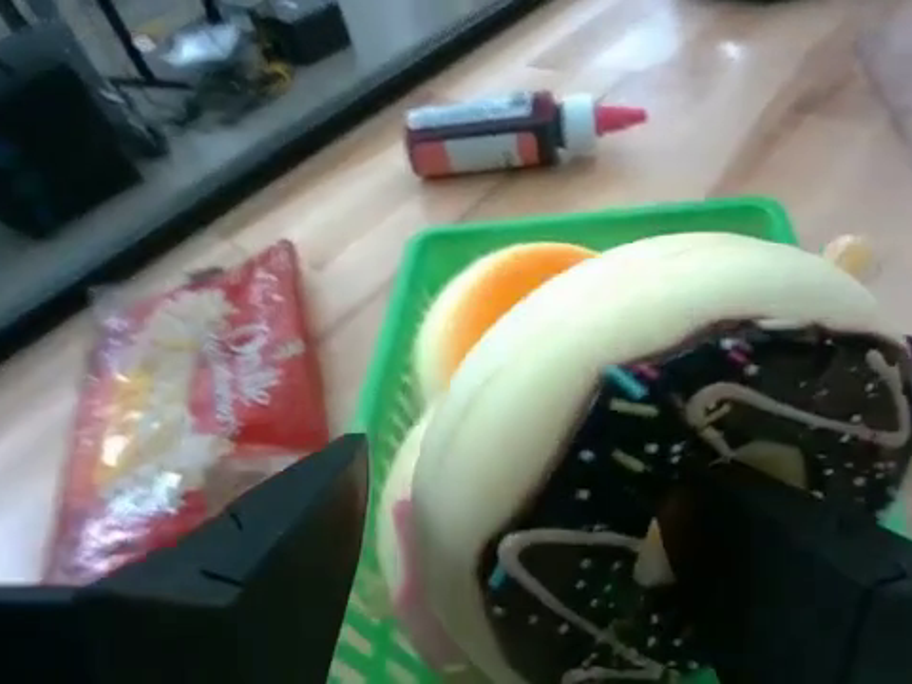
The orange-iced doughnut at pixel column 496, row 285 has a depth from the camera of 0.160 meters.
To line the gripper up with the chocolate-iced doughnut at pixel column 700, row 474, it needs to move 0.025 meters right.
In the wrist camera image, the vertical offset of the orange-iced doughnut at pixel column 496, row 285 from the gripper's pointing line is 0.016 meters up.
